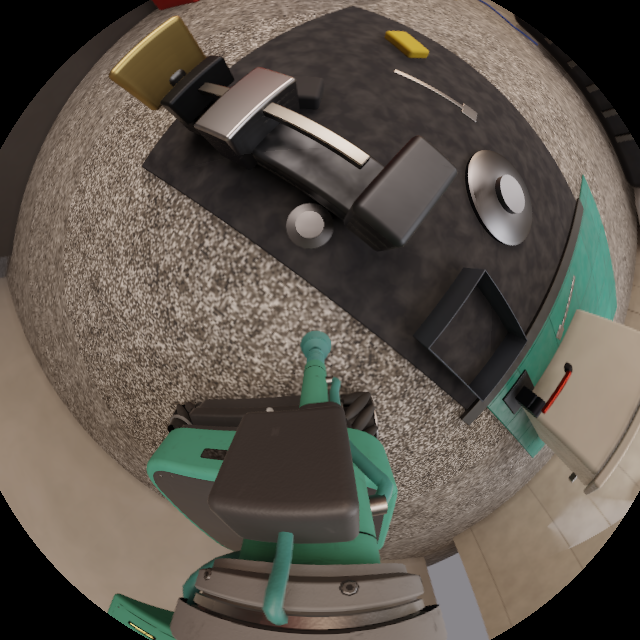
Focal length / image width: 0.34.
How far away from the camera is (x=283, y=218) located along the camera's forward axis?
0.387 metres

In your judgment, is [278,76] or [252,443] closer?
[252,443]

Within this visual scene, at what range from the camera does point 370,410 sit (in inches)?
15.37

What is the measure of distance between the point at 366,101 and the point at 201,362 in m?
0.740

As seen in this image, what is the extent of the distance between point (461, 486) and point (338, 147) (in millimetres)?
1272

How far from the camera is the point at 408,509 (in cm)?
68.0

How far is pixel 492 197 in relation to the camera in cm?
34.2

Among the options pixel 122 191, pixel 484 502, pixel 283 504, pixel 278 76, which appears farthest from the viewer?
pixel 484 502

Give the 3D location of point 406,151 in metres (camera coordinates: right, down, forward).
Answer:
(0.107, -0.208, 0.198)

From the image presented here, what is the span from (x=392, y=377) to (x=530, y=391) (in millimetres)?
528

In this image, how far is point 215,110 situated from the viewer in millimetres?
197

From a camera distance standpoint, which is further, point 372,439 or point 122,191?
point 122,191

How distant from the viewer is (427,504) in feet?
2.229

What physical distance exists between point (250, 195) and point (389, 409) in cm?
59.2

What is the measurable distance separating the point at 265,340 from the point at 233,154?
37.4 centimetres

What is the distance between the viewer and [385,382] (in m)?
0.491

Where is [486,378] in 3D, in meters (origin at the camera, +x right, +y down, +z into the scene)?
(0.438, 0.154, 0.444)

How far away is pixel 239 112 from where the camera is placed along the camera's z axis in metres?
0.201

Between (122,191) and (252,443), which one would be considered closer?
(252,443)

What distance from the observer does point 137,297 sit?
43.3cm

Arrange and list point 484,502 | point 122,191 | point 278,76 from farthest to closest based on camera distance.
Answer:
point 484,502
point 122,191
point 278,76

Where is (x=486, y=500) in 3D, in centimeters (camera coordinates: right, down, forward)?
(107.4, 116.4, 75.9)

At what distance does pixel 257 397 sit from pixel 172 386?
260 millimetres
